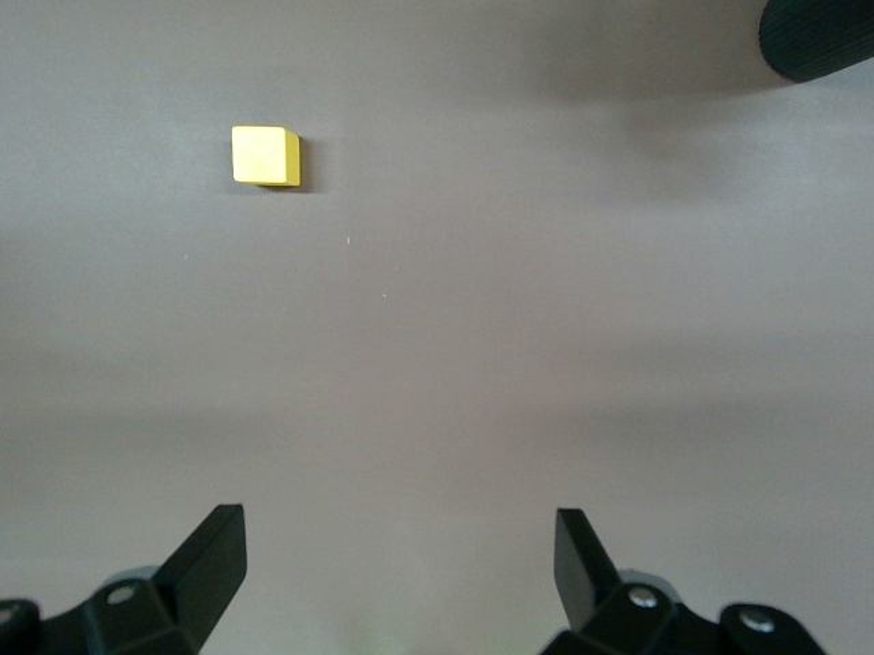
Input: Distance of the yellow block near <265, 150> from the lens?
A: 74.8 cm
B: 48.5 cm
Output: B
Input: Give me the side offset to the yellow block near <265, 150>, measured from the fingertips.
A: left: 14.7 cm
B: right: 14.7 cm
Output: A
Input: How much up-down offset separates the yellow block near <265, 150> from the TCP's approach line in the tool frame?
A: up: 18.6 cm
B: down: 18.6 cm
Output: A
